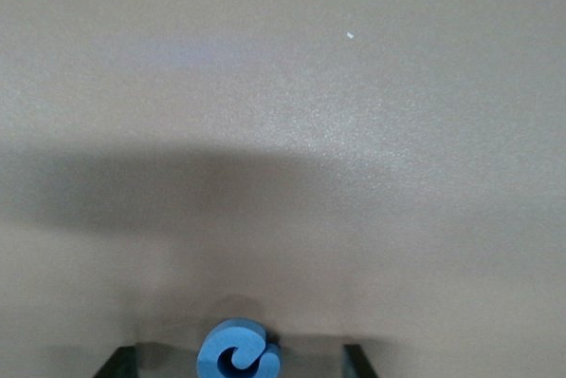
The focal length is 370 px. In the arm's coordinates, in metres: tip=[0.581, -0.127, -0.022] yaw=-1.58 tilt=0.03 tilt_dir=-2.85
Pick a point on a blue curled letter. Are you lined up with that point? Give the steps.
Blue curled letter: pixel (235, 360)
Going straight down, the gripper lands at: (240, 352)
Offset right in the picture ~ -0.001 m
Offset up in the picture ~ 0.008 m (measured in the arm's xy plane; from this camera angle, the point appears below the landing spot)
Picture right, in the arm's axes = (cos(yaw), sin(yaw)) = (cos(-1.58), sin(-1.58)) = (-0.009, -1.000)
Picture up, in the arm's axes = (-sin(yaw), cos(yaw)) = (1.000, -0.009)
Move = offset right * picture right + offset up * picture up = -0.001 * (-0.009, -1.000) + 0.008 * (1.000, -0.009) = (0.008, 0.001) m
New position = tip + move = (0.581, -0.127) + (0.008, 0.001) = (0.589, -0.126) m
Length of the move = sqrt(0.008**2 + 0.001**2) = 0.008 m
Lined up (within 0.02 m)? 0.008 < 0.02, so yes
